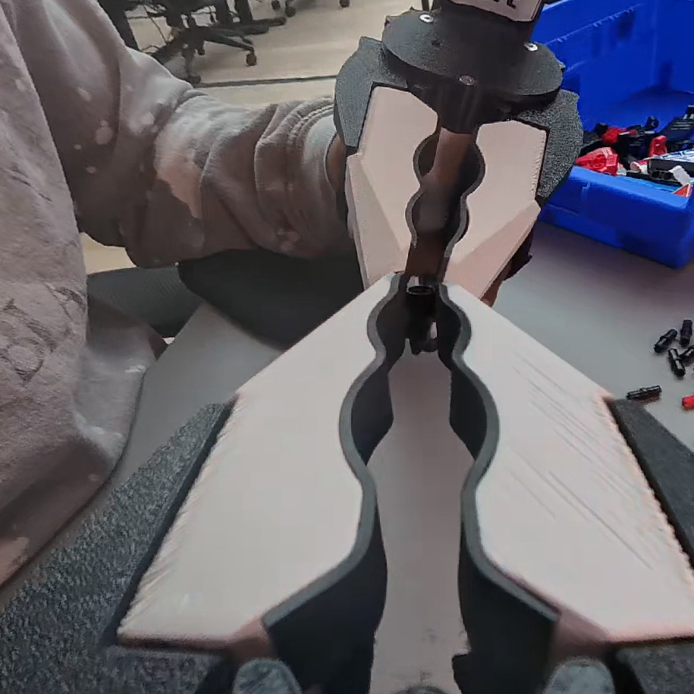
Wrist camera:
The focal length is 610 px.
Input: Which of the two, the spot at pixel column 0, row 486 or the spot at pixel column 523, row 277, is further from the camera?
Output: spot at pixel column 523, row 277
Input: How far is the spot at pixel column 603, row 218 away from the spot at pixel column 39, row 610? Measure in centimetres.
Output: 35.5
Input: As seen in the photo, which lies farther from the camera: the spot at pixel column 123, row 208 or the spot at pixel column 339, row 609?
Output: spot at pixel column 123, row 208
